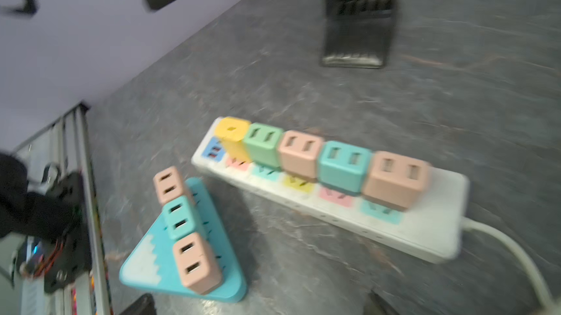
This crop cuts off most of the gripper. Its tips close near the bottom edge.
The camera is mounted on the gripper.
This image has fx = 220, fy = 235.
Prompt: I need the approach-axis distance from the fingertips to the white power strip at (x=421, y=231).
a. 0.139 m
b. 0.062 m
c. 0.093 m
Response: c.

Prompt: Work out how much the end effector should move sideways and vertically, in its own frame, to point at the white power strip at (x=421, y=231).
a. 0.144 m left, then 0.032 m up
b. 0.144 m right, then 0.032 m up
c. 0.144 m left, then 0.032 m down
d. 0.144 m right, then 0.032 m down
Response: d.

